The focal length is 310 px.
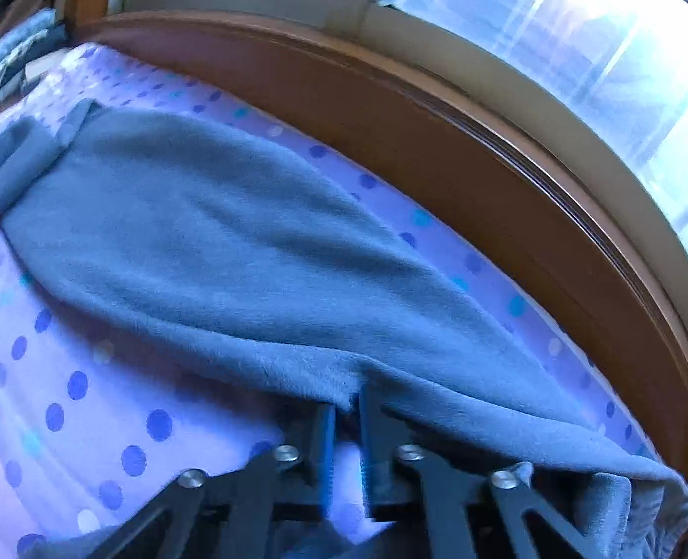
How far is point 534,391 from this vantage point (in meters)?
0.11

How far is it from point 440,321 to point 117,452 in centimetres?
14.8

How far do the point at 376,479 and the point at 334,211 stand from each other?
116 millimetres

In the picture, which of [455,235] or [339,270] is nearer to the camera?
[339,270]

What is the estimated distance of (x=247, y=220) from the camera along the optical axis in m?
0.14

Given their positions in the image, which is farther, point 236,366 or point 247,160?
point 247,160

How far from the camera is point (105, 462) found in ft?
0.25

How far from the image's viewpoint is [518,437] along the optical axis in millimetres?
95

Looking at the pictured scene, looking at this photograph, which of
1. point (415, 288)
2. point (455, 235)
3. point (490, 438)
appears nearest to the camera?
point (490, 438)

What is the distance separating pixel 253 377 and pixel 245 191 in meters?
0.10

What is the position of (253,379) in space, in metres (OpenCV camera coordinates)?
(-0.032, 0.035, 0.102)

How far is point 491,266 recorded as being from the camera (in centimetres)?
18.3

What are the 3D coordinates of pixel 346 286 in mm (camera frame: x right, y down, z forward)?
(1, 3, 132)

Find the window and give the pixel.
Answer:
[615,96]

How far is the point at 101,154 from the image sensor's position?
0.506ft

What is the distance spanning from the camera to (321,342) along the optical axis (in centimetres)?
11.8

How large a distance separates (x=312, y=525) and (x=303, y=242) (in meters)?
0.12

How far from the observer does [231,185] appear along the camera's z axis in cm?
15.2
